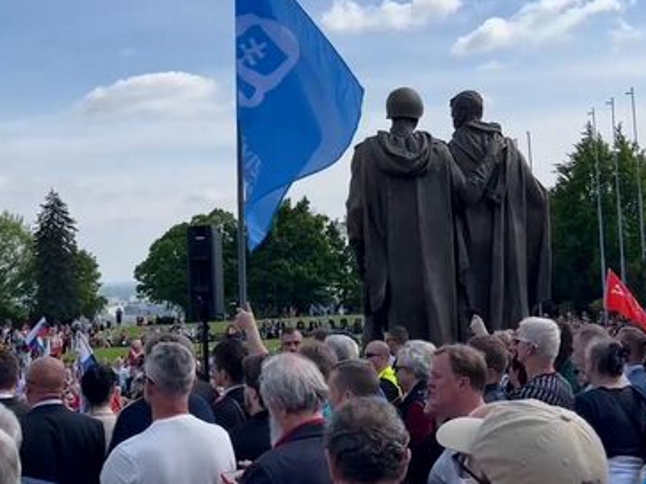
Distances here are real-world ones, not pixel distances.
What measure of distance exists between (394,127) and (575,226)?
6696cm

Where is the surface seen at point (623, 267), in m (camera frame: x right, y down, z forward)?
(16.18, 1.38, 65.13)

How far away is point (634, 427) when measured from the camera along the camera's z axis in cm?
640

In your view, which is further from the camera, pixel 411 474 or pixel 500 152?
pixel 500 152

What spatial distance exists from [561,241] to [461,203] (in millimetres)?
66413

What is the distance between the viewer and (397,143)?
1165cm

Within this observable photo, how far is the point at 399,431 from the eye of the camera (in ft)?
13.1

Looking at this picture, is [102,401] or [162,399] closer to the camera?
[162,399]

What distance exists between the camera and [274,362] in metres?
5.08

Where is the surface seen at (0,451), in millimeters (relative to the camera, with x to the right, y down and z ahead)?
(-1076, 699, 3979)

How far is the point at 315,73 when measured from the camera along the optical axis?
33.8ft

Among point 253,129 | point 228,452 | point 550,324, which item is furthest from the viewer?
point 253,129

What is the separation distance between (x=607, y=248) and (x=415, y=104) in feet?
218

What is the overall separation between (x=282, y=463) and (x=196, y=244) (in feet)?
18.6

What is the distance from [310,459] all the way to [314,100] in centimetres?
594

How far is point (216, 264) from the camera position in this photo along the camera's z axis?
33.4 feet

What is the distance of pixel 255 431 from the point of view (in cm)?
601

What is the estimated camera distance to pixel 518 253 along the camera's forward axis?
40.0ft

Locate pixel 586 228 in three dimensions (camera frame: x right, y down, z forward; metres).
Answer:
(16.67, -0.85, 76.50)

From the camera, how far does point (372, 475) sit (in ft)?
12.7

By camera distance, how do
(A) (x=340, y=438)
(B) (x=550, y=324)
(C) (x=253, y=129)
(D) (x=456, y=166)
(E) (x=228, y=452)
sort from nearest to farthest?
(A) (x=340, y=438) < (E) (x=228, y=452) < (B) (x=550, y=324) < (C) (x=253, y=129) < (D) (x=456, y=166)

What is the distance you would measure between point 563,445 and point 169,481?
117 inches

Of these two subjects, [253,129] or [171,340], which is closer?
[171,340]
